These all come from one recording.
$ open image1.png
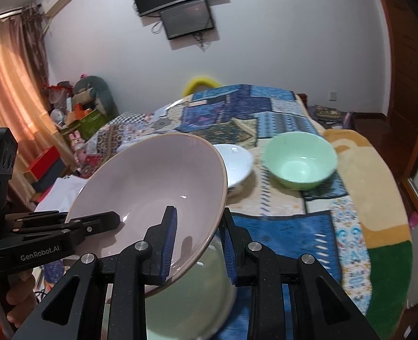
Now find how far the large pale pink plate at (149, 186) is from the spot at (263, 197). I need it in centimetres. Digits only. 18.8
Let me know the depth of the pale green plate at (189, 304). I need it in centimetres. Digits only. 16.1
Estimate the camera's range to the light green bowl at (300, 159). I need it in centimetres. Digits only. 33.7
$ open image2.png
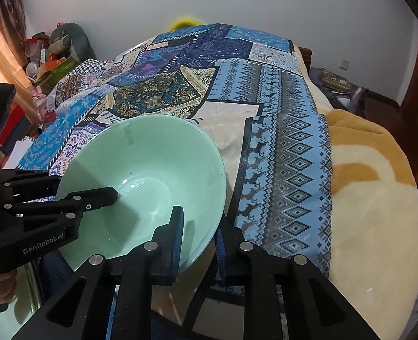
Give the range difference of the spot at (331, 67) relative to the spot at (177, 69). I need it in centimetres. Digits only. 69.2
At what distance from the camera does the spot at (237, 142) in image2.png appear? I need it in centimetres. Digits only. 17.2
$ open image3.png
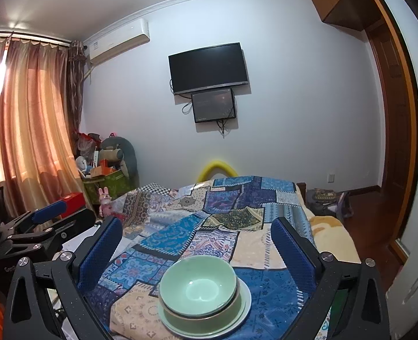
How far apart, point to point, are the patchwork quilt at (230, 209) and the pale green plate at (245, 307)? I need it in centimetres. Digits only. 55.7
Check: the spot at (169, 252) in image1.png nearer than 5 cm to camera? no
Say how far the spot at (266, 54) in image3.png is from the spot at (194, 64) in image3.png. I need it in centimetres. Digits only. 72.7
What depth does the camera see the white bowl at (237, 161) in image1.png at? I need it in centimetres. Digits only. 34.5
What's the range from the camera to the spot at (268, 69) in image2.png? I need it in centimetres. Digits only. 29.5
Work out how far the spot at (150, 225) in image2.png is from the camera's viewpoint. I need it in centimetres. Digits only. 14.6
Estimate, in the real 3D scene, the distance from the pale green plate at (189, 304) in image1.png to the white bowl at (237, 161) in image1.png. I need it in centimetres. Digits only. 26.1
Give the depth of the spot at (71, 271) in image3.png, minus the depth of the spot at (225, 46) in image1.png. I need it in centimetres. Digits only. -114.4
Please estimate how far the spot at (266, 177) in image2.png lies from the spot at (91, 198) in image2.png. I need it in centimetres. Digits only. 15.4
